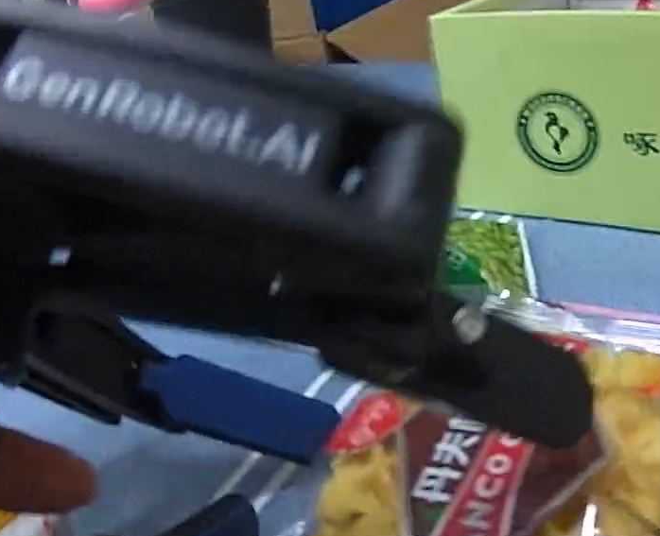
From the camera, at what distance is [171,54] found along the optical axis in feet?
0.23

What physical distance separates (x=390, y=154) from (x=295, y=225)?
13 mm

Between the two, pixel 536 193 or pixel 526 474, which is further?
pixel 536 193

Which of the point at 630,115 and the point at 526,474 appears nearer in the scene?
the point at 526,474

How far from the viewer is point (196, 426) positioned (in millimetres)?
177

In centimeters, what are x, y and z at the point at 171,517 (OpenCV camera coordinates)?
(-4.9, 7.1, 19.5)

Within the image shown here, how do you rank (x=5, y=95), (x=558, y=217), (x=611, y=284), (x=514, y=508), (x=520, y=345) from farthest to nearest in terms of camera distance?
(x=558, y=217) > (x=611, y=284) > (x=514, y=508) > (x=520, y=345) > (x=5, y=95)

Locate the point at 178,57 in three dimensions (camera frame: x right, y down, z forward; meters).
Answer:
(-0.016, -0.022, 0.070)

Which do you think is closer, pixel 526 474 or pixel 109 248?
pixel 109 248

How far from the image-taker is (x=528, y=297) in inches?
8.96

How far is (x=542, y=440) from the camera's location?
0.12 m

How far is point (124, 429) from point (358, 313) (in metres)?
0.17

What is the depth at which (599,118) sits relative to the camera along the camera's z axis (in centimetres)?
25.2

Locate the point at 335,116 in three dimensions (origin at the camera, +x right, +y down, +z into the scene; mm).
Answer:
(0, -16, 73)

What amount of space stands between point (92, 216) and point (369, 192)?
31mm

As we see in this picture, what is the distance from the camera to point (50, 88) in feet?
0.23

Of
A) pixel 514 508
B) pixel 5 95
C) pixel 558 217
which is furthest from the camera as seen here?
pixel 558 217

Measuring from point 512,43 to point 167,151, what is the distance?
222mm

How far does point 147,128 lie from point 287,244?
0.02m

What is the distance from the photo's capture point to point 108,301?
0.309 feet

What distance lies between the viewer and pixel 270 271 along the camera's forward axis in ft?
0.25

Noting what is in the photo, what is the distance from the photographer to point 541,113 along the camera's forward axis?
268mm
